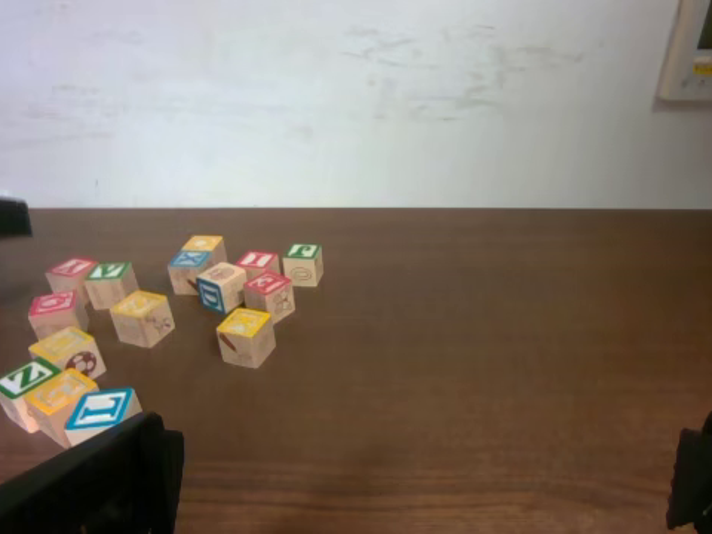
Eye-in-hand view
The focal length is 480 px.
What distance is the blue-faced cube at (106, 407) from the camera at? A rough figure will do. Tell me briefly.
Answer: It's roughly 28 cm from the lens.
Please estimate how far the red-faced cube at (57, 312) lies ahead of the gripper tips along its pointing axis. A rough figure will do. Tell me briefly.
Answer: The red-faced cube at (57, 312): 24 cm.
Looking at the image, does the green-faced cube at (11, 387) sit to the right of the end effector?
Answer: No.
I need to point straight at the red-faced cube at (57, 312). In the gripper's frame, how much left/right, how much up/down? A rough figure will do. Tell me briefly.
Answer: Go 27 cm left and 11 cm down.
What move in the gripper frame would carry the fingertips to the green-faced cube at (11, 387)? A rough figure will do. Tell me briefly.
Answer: It's 25 cm left, 12 cm down and 16 cm forward.
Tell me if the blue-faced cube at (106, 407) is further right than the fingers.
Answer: No.
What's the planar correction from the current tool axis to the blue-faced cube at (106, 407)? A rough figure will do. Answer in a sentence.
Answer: It's 18 cm left and 12 cm down in the gripper's frame.
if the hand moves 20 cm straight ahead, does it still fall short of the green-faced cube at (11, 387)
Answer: No.
